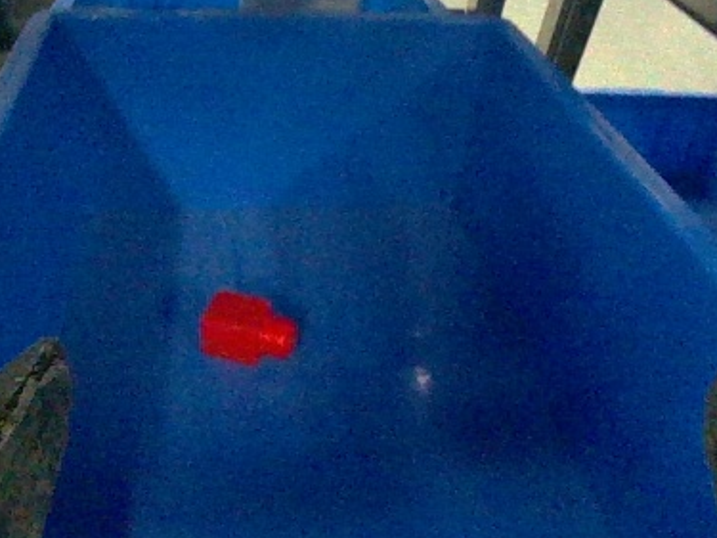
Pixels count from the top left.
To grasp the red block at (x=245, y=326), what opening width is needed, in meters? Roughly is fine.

0.04 m

